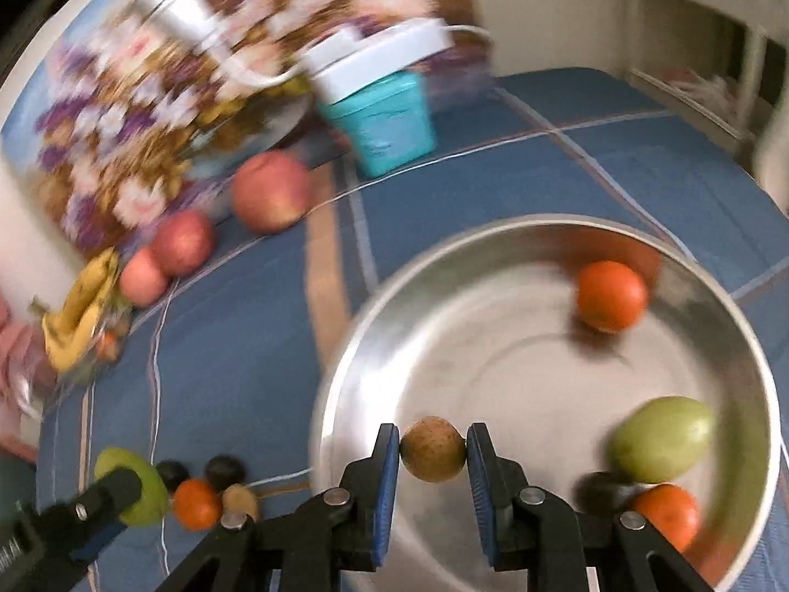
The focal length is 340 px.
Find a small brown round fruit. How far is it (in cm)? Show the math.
Location: (433, 449)
Edges: (407, 470), (458, 431)
Size in the image = sqrt((458 - 407)^2 + (470 - 431)^2) = 64 px
Real size ≈ 2.3 cm
Distance from the camera = focal length * real size / size in the image = 340 * 2.3 / 64 = 12.2 cm
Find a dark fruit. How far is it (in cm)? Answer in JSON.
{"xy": [594, 488], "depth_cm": 12.1}
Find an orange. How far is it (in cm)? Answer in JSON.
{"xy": [612, 296], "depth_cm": 14.1}
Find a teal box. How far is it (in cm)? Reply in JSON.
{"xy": [384, 120], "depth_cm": 22.6}
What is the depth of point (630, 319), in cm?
14.2
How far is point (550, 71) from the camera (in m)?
0.321
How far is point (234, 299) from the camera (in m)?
0.245
